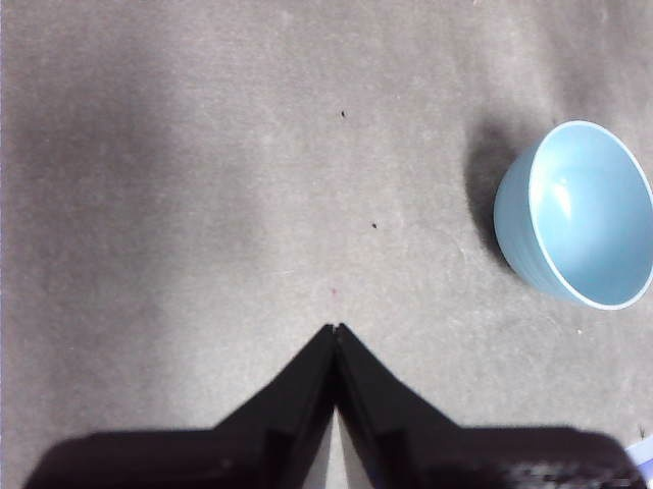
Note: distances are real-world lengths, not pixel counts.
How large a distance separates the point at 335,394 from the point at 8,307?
16.3 cm

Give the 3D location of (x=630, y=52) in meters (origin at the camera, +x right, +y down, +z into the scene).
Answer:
(0.275, -0.179, 0.431)

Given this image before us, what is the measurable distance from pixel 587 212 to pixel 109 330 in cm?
32.0

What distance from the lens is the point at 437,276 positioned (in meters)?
0.297

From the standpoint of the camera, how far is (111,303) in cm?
21.6

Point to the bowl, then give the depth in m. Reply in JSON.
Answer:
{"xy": [576, 214], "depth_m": 0.343}

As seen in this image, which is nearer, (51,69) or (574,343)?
(51,69)

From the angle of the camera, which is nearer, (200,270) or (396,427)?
(396,427)

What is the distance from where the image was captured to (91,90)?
0.228m

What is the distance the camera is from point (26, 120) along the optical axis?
0.214 metres

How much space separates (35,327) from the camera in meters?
0.202

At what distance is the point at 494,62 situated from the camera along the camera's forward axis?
0.352 m

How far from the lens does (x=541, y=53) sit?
37.7 cm

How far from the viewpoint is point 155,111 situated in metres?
0.240

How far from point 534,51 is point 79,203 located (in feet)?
1.141

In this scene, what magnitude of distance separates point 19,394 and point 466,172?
28.2cm

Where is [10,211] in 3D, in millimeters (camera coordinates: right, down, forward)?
(-143, -15, 205)

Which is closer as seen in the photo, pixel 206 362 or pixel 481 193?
pixel 206 362
